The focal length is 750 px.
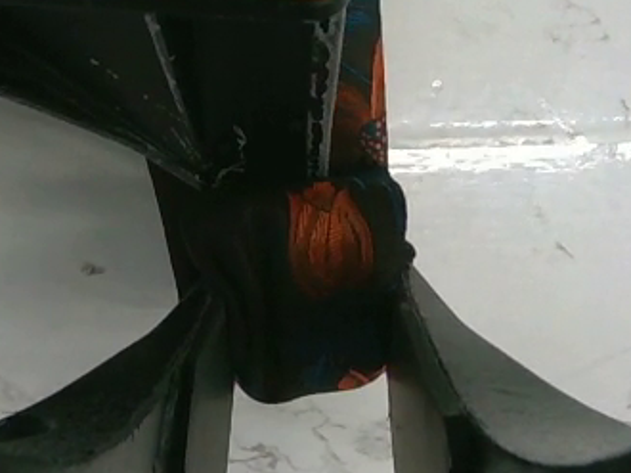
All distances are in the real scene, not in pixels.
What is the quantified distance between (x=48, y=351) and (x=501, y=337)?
4.35 inches

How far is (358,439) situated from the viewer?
0.198 meters

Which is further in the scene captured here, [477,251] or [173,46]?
[477,251]

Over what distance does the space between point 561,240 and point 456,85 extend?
0.155ft

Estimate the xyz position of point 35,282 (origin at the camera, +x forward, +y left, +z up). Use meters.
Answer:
(0.174, 0.065, -0.010)

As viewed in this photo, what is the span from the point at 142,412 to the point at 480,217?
11.3cm

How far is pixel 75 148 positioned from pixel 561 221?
112 mm

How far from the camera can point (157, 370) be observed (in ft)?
0.306

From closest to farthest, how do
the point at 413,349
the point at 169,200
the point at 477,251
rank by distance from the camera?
the point at 413,349, the point at 169,200, the point at 477,251

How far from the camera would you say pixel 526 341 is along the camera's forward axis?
0.190 m

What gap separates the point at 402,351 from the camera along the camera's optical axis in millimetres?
109

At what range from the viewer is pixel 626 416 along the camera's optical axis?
20.2cm

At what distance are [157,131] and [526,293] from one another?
101 mm

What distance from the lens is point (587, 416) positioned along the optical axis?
3.09 inches

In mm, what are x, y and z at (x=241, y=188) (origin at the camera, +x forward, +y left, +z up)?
(134, 13, 9)

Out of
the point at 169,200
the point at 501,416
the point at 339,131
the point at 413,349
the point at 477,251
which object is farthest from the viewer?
the point at 477,251

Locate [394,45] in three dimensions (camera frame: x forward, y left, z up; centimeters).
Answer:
(15.9, -1.7, 4.1)

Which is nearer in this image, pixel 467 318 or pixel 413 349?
pixel 413 349

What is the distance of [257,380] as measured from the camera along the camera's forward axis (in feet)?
0.435

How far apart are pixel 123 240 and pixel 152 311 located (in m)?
0.019

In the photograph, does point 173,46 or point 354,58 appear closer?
point 173,46

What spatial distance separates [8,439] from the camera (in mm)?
72

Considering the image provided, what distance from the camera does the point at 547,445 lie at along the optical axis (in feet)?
0.219
